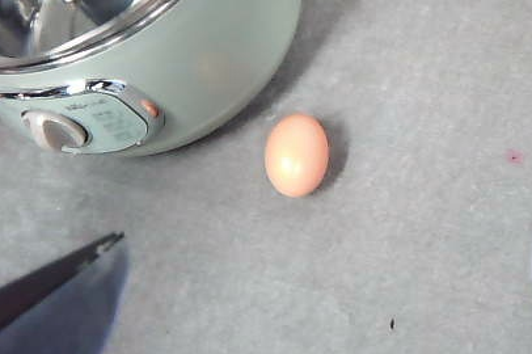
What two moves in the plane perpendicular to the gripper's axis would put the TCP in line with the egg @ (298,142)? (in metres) Move 0.030 m left and 0.072 m down.
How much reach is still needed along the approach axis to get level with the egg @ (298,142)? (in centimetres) Something like 24.2 cm.
